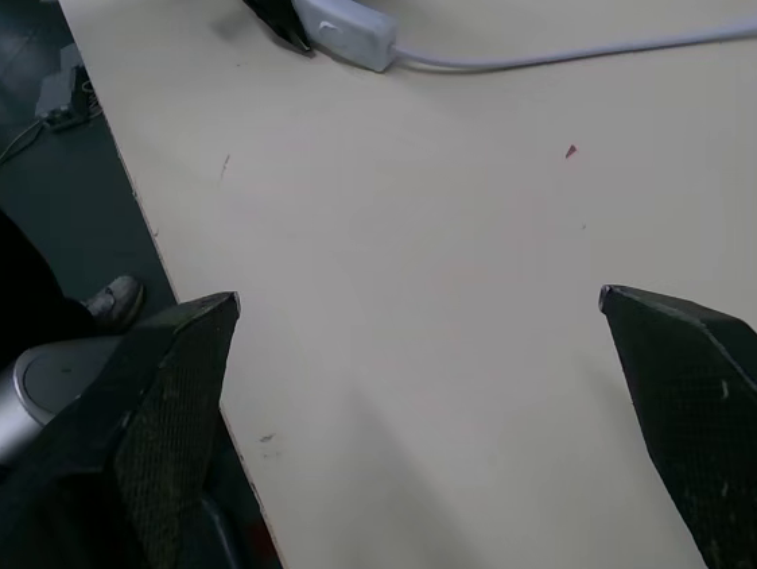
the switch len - 0.059 m.
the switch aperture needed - 0.028 m.
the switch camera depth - 0.252 m.
